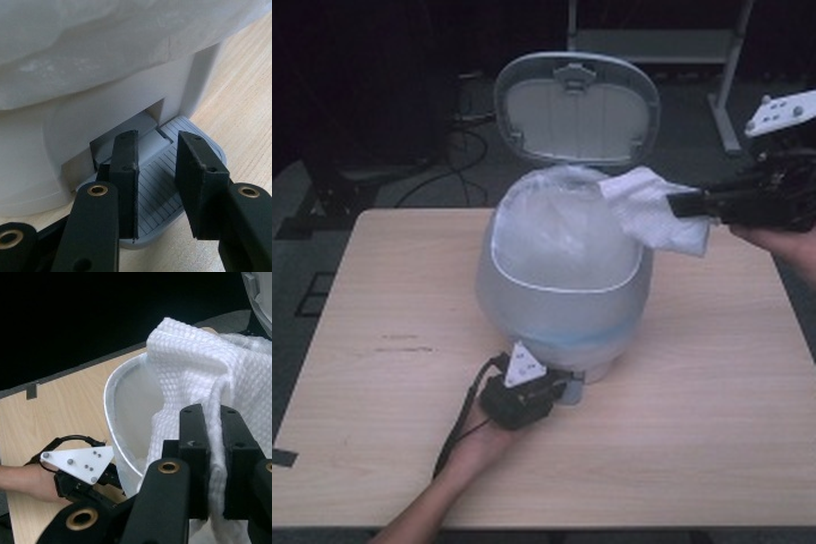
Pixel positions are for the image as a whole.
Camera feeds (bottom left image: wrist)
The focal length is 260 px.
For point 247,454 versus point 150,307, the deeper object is point 150,307.
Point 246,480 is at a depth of 75mm.
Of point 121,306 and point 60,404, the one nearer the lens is point 60,404.
